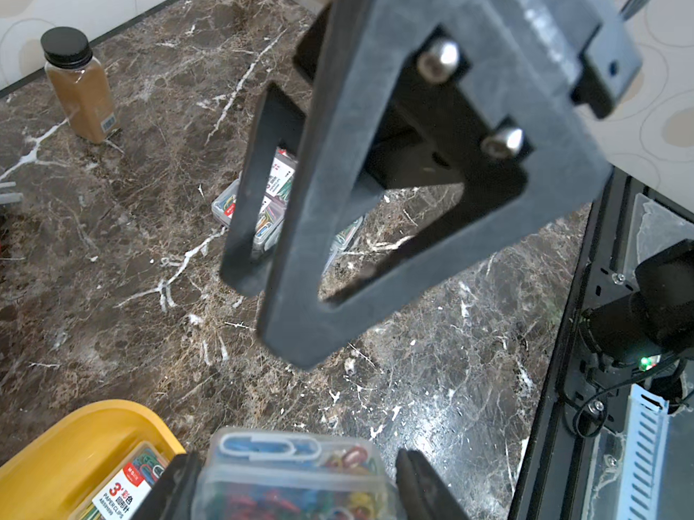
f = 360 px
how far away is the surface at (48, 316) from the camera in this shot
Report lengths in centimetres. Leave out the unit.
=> 29.9
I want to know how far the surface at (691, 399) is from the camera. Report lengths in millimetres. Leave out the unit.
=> 475
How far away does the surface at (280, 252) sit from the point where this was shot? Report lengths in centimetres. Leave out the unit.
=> 7.5
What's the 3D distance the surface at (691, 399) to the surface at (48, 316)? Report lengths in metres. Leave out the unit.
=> 0.704
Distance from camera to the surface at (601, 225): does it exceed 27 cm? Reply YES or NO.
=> YES
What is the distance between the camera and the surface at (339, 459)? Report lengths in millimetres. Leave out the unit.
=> 87
